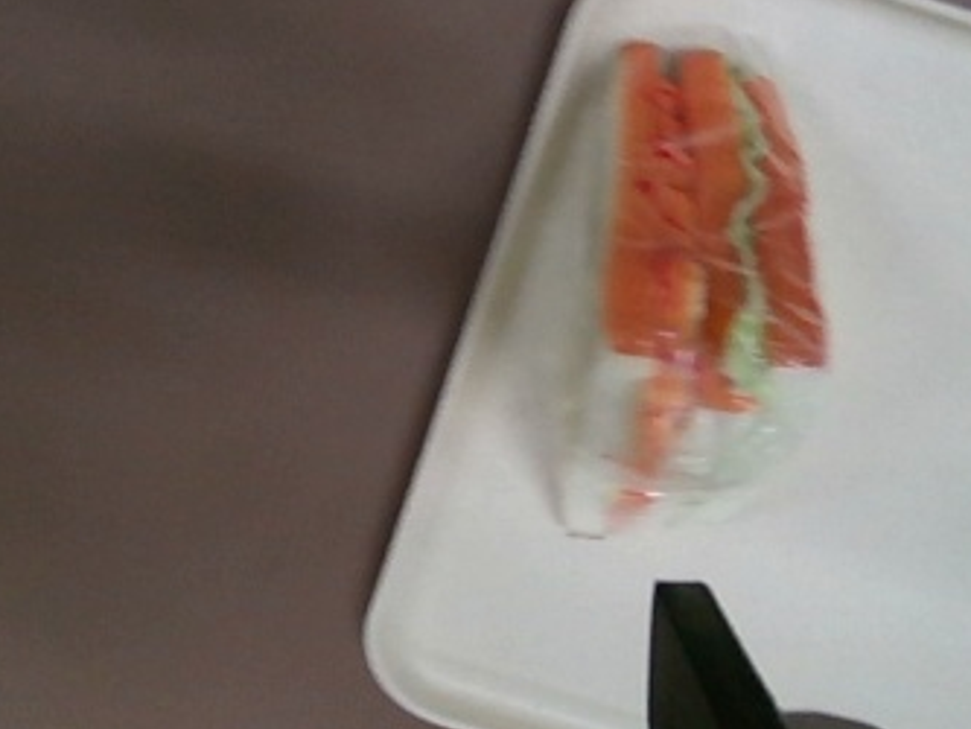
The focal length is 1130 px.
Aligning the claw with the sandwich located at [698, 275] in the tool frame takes 8.4 cm to the right and 2.2 cm up.
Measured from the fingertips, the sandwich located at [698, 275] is 14.8 cm away.
